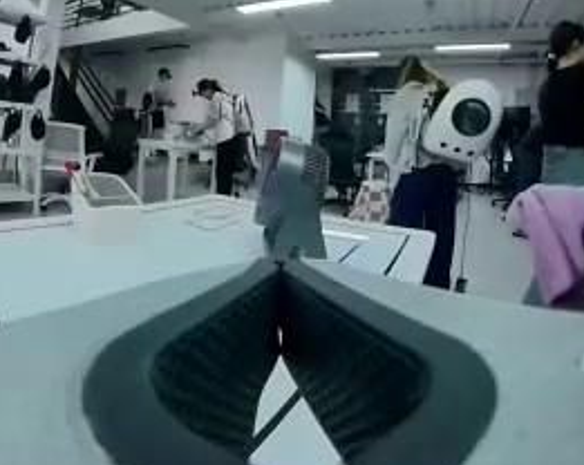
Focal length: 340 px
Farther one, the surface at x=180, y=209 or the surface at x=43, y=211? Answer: the surface at x=43, y=211
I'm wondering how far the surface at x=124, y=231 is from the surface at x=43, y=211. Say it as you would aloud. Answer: one hundred twenty-eight inches
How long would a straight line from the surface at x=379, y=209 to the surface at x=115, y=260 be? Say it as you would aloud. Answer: seventy-three inches
